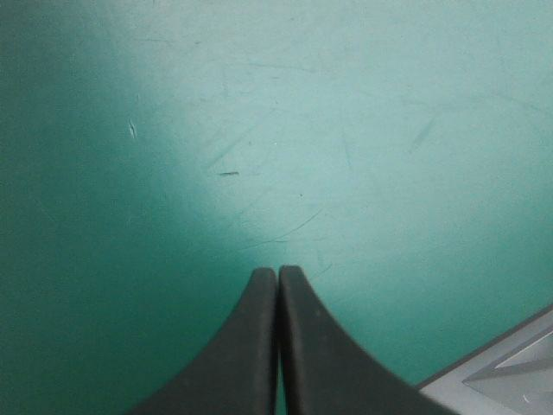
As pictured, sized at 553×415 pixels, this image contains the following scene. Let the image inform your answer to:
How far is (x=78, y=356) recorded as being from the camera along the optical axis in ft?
0.61

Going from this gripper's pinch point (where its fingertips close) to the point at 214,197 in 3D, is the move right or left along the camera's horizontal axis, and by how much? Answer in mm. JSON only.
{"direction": "left", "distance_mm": 29}

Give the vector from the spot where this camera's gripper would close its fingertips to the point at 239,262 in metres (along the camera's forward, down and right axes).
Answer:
(0.078, 0.004, -0.017)

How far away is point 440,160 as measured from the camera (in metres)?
0.21

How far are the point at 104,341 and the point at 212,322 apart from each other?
1.86 inches

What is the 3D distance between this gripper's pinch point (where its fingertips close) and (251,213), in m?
0.08

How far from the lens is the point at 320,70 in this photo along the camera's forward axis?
21.4 centimetres

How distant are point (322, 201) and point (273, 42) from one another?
0.08 metres

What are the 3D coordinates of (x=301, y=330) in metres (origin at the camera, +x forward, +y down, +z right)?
(0.083, 0.028, 0.005)

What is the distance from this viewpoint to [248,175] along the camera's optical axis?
204 millimetres

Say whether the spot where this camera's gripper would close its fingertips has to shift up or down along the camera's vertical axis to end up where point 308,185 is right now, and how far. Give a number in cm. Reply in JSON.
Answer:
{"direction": "up", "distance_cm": 3.2}

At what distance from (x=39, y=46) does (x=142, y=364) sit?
0.503ft

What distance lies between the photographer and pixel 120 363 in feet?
0.61

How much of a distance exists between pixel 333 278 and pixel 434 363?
0.06 meters

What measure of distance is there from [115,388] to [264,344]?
138 millimetres

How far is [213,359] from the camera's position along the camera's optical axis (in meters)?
0.07

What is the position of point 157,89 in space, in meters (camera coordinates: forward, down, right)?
(0.205, -0.046, -0.055)

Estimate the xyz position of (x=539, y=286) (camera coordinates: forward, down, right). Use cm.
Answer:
(21.0, 4.9, 12.9)

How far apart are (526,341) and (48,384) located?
0.22 meters

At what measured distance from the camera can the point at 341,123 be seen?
212 mm

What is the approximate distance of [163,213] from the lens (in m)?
0.20

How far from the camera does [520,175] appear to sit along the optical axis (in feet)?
0.71
